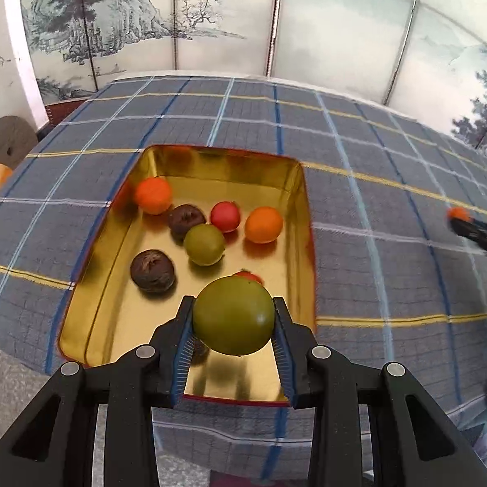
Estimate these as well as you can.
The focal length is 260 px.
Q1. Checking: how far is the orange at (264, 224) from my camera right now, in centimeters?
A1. 23.3 centimeters.

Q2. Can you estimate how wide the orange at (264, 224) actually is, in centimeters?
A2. 3.4 centimeters.

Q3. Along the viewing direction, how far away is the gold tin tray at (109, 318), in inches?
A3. 7.8 inches.

